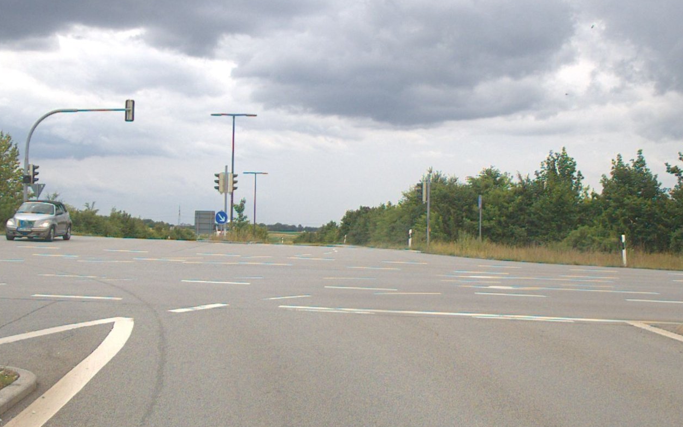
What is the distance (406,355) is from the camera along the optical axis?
9797 millimetres

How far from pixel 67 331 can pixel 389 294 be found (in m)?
7.59

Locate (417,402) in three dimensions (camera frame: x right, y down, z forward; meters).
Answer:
(0.62, 1.48, 7.31)

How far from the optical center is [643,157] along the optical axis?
1799 inches

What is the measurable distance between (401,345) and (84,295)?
617 centimetres

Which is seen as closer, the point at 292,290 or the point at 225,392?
the point at 225,392

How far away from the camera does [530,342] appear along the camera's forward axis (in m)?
11.1

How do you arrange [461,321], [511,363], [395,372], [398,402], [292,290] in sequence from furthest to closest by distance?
[292,290] → [461,321] → [511,363] → [395,372] → [398,402]

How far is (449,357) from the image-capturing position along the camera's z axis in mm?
9798

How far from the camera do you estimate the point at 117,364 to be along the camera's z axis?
8472 mm

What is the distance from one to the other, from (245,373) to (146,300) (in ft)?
19.9

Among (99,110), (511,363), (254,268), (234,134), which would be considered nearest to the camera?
(511,363)

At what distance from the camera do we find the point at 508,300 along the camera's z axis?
16.5 metres

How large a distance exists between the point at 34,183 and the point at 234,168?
10.9 metres

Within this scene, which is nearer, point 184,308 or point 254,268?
point 184,308

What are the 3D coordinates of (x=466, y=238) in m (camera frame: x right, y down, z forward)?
(5.51, 1.05, 39.46)

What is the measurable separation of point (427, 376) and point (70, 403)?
346 centimetres

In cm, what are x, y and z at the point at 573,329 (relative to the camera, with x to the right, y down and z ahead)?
(323, 155, 1252)

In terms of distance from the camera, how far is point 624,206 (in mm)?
44956

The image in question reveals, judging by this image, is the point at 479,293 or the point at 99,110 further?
the point at 99,110

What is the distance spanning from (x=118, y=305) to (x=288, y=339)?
383 cm

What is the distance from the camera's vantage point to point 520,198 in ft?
158

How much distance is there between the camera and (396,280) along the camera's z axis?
20.0 m
